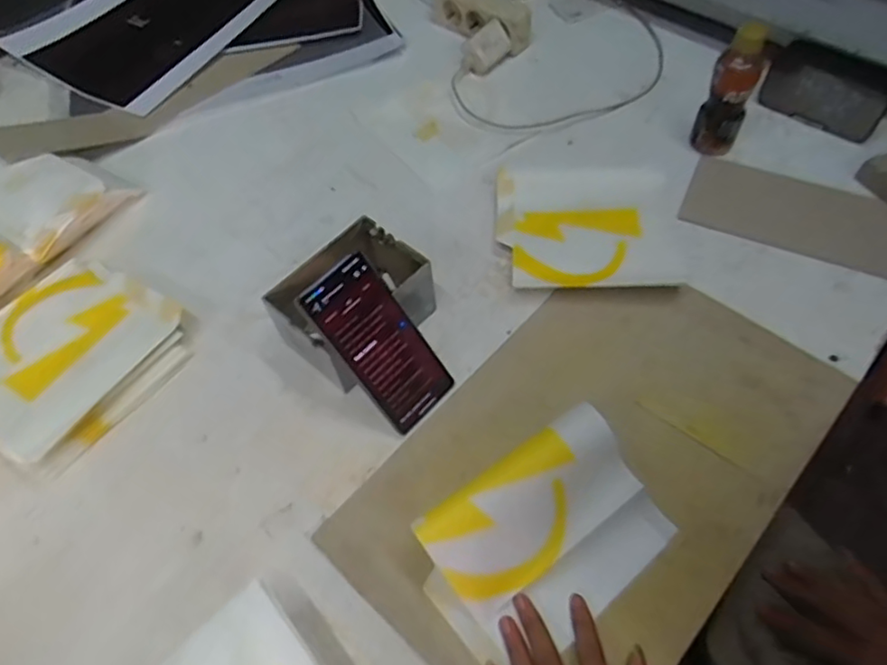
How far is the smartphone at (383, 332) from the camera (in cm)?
56.0
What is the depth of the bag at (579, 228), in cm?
67.3
